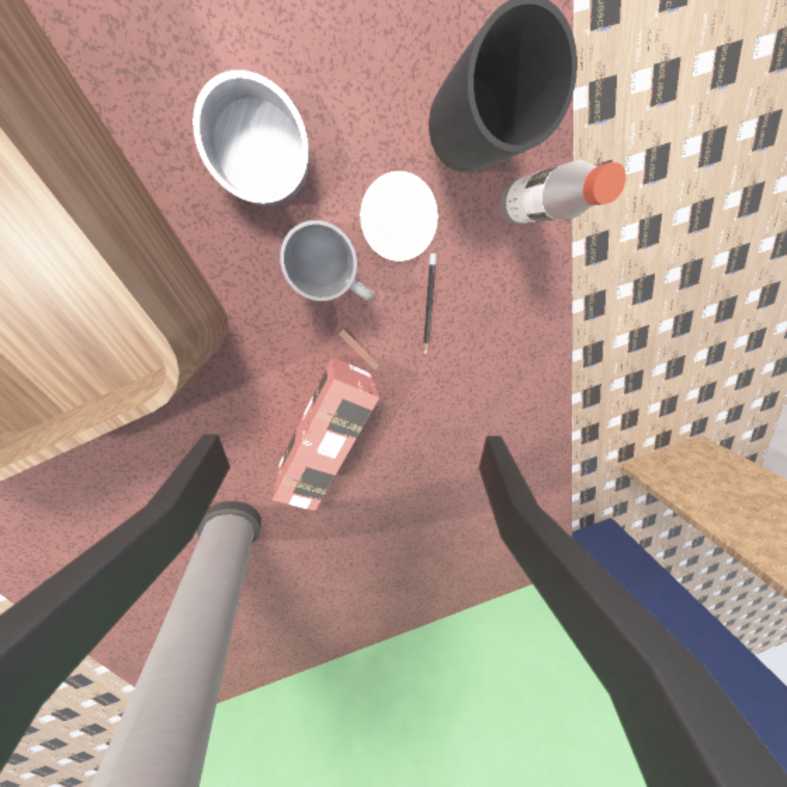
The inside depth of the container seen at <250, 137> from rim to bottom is 4.2cm.
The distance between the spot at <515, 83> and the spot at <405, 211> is 15.1cm.
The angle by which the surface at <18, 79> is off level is 90 degrees.
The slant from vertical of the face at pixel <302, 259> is 89 degrees.
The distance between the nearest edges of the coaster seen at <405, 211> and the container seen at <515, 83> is 2.9cm.
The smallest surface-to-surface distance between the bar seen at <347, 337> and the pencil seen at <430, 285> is 6.6cm.
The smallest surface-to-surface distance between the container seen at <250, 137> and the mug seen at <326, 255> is 2.8cm.
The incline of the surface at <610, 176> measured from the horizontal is 0 degrees.
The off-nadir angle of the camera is 28 degrees.
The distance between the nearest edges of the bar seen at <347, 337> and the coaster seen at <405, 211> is 10.0cm.
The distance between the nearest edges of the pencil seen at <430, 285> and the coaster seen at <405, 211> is 0.9cm.
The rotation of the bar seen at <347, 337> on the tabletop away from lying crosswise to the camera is 49 degrees.
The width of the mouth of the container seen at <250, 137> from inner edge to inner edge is 8.7cm.
